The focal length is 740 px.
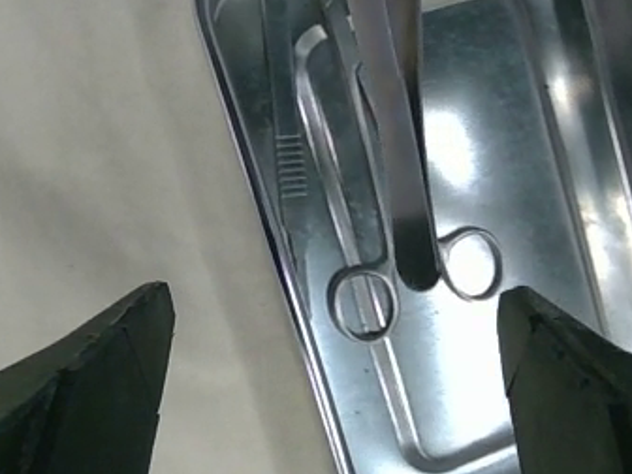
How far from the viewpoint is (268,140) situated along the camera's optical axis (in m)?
0.26

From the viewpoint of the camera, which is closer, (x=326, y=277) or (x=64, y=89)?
(x=64, y=89)

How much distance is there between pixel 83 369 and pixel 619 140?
246 mm

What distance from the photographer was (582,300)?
0.29 m

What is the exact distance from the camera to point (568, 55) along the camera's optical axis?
0.916 ft

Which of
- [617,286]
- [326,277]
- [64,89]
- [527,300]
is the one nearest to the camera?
[527,300]

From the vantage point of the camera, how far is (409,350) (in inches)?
10.85

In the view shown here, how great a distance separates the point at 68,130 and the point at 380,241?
11.5 cm

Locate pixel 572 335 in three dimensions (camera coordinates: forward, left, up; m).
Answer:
(0.113, -0.040, -0.015)

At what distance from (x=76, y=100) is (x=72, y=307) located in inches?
2.73

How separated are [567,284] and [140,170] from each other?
16.8 centimetres

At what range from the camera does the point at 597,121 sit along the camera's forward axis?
28.4 centimetres

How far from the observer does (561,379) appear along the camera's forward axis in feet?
0.35

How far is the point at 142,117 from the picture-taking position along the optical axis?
250mm

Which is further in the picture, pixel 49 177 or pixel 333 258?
pixel 333 258

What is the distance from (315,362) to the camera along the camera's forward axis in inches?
10.21

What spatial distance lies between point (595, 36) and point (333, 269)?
137mm

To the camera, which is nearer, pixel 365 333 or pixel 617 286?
pixel 365 333

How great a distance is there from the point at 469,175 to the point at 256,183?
8.0cm

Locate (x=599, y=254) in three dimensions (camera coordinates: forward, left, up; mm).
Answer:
(288, -112, -7)

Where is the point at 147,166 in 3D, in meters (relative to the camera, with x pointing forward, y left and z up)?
(0.251, 0.057, 0.024)

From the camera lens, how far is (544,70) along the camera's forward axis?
0.910 ft

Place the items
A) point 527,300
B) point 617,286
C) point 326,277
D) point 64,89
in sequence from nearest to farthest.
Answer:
point 527,300 → point 64,89 → point 326,277 → point 617,286
